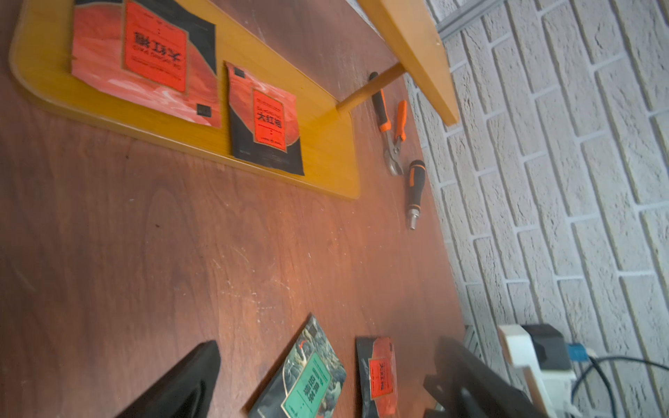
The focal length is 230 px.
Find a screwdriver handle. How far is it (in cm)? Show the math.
Location: (416, 167)
Edges: (416, 209), (417, 159)
Size in the image = √((417 - 416)² + (209 - 159)²) = 50 px
Real size ≈ 10.6 cm
Depth = focal length · real size / size in the image = 230 · 10.6 / 50 = 48.8 cm
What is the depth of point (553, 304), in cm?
52.8
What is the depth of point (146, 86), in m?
0.151
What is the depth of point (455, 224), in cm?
64.3
